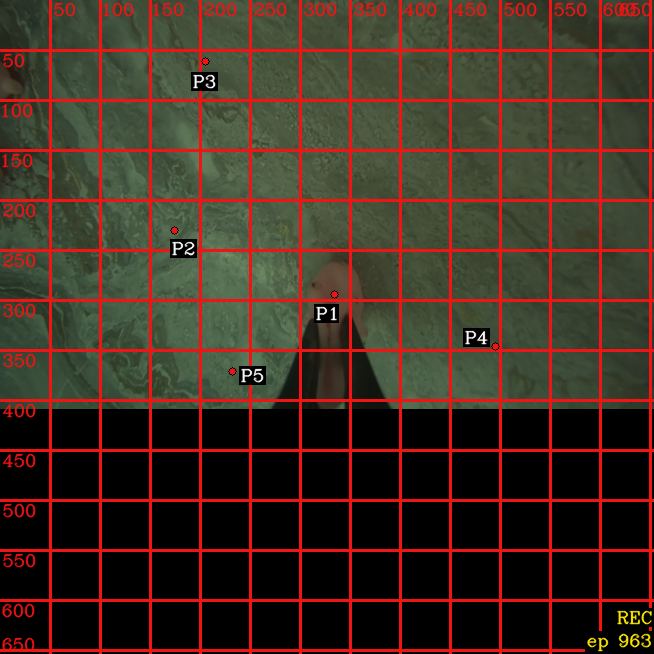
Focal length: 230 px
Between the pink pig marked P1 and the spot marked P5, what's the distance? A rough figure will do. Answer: About 0.09 metres.
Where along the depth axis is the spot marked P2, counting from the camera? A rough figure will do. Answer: About 0.13 metres.
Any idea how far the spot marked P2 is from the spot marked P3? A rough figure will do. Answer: About 0.09 metres.
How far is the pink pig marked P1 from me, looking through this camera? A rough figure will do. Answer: About 0.10 metres.
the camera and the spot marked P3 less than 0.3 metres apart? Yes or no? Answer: Yes.
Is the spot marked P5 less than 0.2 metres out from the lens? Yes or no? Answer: Yes.
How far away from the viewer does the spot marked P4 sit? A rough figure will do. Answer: About 0.11 metres.
